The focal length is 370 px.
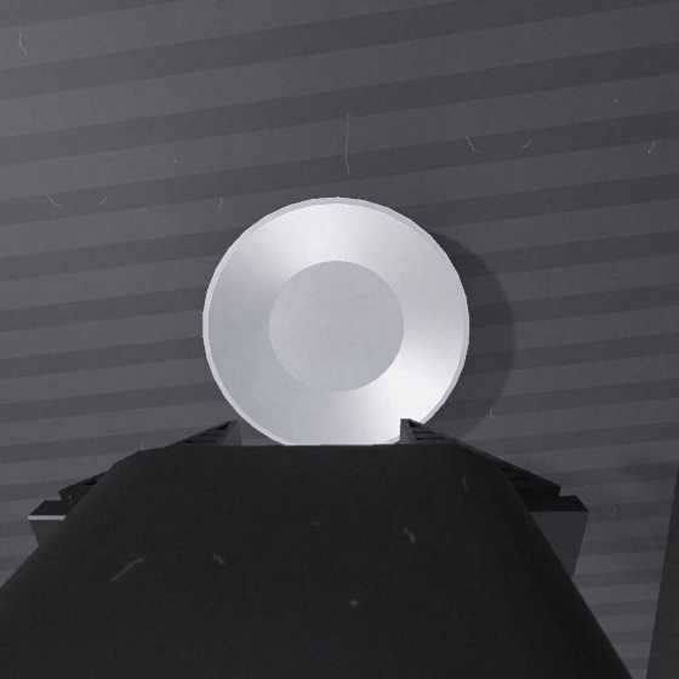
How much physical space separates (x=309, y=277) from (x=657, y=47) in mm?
209

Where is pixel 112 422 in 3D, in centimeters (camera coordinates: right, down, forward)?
(-15.1, 5.5, 24.7)

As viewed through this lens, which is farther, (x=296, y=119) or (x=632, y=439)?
(x=632, y=439)

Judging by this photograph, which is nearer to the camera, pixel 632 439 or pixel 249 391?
pixel 249 391

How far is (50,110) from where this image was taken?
0.196 m

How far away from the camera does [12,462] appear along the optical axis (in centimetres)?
25.7

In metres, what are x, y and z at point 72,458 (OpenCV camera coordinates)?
(-0.184, 0.082, 0.255)

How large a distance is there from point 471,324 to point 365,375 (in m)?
0.071

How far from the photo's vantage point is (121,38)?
18.7 cm

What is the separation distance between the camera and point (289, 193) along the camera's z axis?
0.206 m

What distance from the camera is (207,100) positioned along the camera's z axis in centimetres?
19.4

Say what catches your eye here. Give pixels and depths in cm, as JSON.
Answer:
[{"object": "plate", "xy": [335, 324], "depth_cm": 22.2}]

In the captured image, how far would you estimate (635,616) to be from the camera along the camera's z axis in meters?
0.287

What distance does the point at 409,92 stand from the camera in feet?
0.628

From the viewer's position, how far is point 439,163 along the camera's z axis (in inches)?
7.89

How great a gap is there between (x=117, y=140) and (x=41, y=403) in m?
0.173

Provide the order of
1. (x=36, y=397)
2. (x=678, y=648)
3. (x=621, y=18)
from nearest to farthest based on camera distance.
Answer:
1. (x=621, y=18)
2. (x=36, y=397)
3. (x=678, y=648)

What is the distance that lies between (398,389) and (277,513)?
0.568 feet
